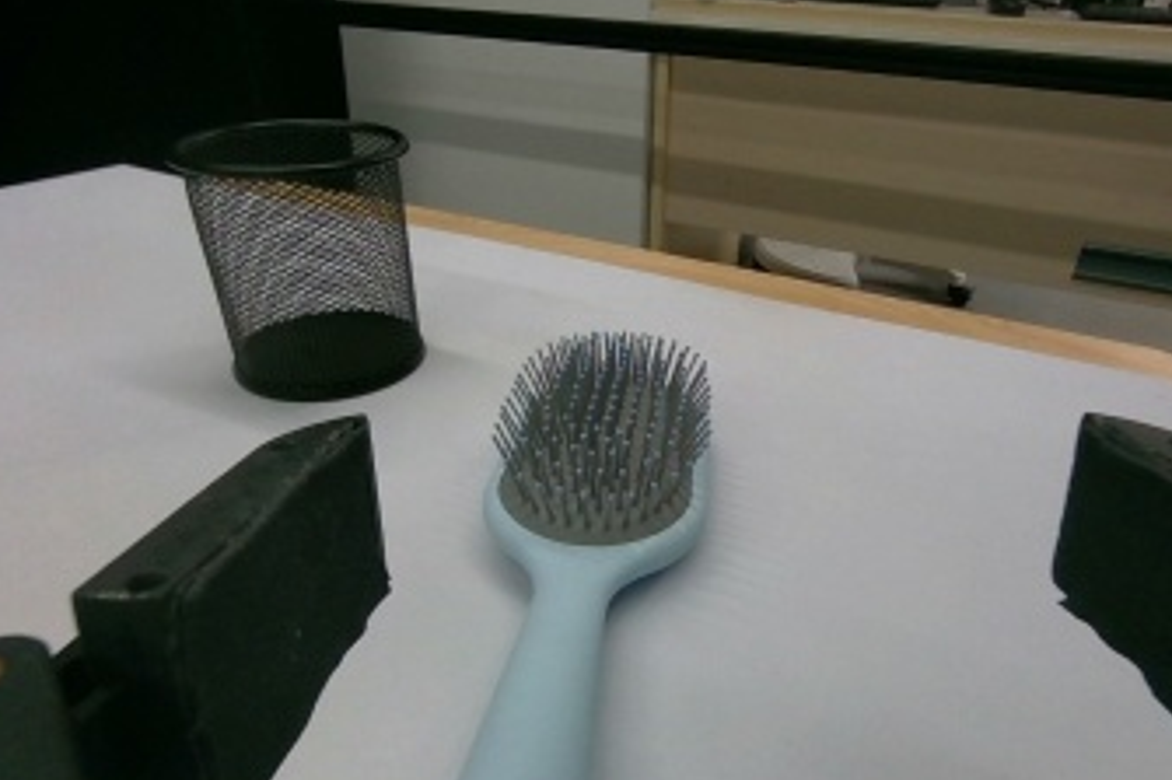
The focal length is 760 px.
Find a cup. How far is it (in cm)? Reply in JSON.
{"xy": [292, 180], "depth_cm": 27.2}
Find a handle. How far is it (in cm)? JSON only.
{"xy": [523, 778], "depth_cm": 15.0}
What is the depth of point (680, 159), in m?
1.532
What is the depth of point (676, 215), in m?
1.596
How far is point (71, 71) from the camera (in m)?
1.091
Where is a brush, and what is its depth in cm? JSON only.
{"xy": [596, 494], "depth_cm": 22.3}
